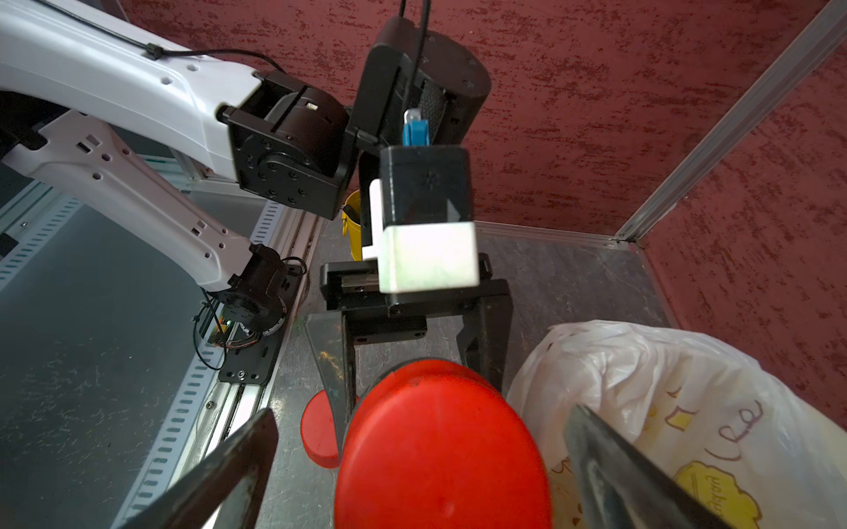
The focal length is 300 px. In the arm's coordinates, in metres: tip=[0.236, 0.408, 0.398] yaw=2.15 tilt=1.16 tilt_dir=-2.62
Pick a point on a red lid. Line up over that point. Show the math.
Red lid: at (442, 463)
Spot straight below the gripper: (420, 428)
Gap right in the picture ≈ 0.006 m
Gap up in the picture ≈ -0.010 m
Picture right, in the arm's axes = (cos(yaw), sin(yaw)) = (cos(2.15), sin(2.15)) = (-0.547, 0.837)
Picture up, in the arm's axes = (-sin(yaw), cos(yaw)) = (-0.837, -0.547)
Move = gap right × picture right + gap up × picture up = 0.006 × (-0.547, 0.837) + (-0.010) × (-0.837, -0.547) = (0.005, 0.010) m
New position = tip + move = (0.236, 0.408) + (0.005, 0.010) = (0.241, 0.418) m
Length of the move = √(0.005² + 0.010²) = 0.011 m
Lined up to begin with (within 0.02 m)? 0.011 < 0.02, so yes
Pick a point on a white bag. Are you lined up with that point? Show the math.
White bag: at (713, 419)
Spot straight below the gripper: (420, 428)
Gap right in the picture ≈ 0.239 m
Gap up in the picture ≈ 0.036 m
Picture right, in the arm's axes = (cos(yaw), sin(yaw)) = (cos(2.15), sin(2.15)) = (-0.547, 0.837)
Picture up, in the arm's axes = (-sin(yaw), cos(yaw)) = (-0.837, -0.547)
Move = gap right × picture right + gap up × picture up = 0.239 × (-0.547, 0.837) + 0.036 × (-0.837, -0.547) = (-0.161, 0.180) m
New position = tip + move = (0.236, 0.408) + (-0.161, 0.180) = (0.075, 0.588) m
Length of the move = √((-0.161)² + 0.180²) = 0.241 m
Lined up (within 0.02 m)? 0.241 ≥ 0.02, so no
